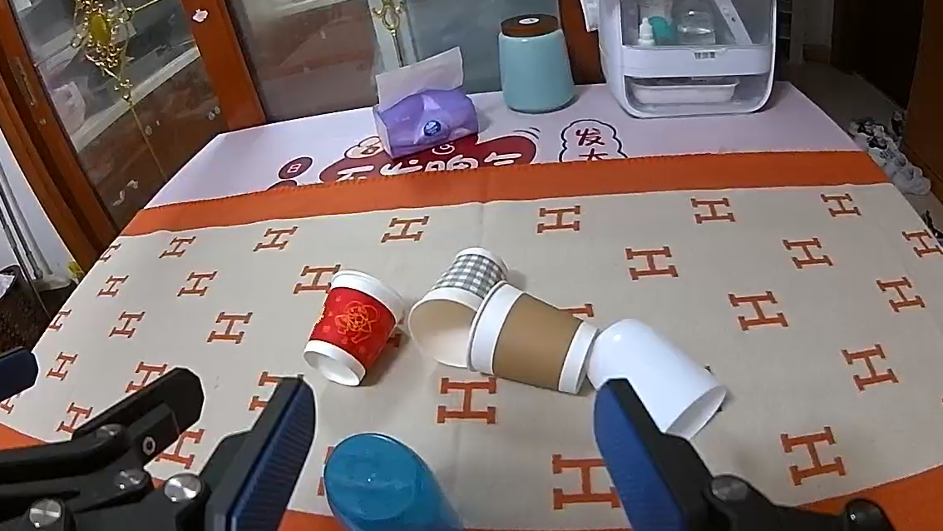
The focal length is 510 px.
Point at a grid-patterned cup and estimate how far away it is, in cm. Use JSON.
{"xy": [441, 319], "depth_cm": 38.3}
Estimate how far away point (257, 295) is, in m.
0.52
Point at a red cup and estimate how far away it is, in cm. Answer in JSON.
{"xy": [362, 311], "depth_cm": 39.5}
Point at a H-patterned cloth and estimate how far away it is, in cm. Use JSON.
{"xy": [792, 270], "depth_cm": 40.4}
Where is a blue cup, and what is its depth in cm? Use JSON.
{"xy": [385, 495], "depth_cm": 22.8}
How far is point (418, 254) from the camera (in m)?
0.52
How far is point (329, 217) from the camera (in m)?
0.61
